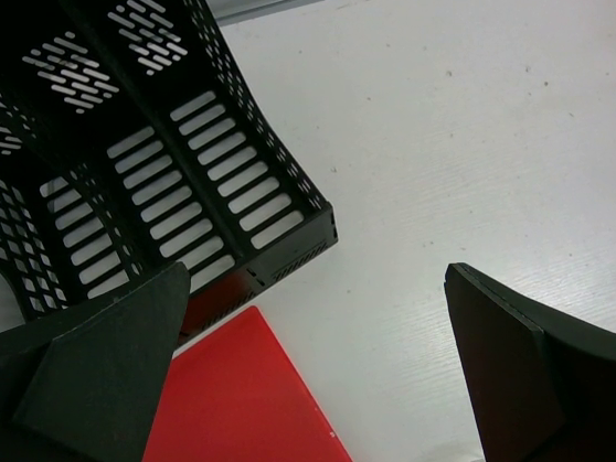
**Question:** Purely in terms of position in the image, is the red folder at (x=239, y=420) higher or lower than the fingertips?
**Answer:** Lower.

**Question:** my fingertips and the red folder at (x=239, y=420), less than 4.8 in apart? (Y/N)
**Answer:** N.

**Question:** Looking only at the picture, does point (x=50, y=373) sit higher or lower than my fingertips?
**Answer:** Lower.

